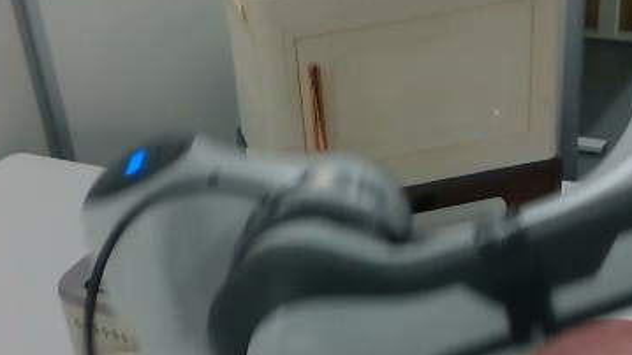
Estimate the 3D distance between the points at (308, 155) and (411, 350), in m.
0.144
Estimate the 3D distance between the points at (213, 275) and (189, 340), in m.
0.042
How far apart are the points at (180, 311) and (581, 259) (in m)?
0.219
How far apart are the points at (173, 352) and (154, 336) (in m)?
0.014
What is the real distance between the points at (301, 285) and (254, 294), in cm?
2.3
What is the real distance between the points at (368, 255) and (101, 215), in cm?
15.7
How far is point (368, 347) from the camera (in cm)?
48.5
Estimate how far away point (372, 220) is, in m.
0.531
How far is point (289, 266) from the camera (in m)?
0.485
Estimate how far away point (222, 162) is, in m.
0.565
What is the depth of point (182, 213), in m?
0.559
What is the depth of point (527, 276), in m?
0.480
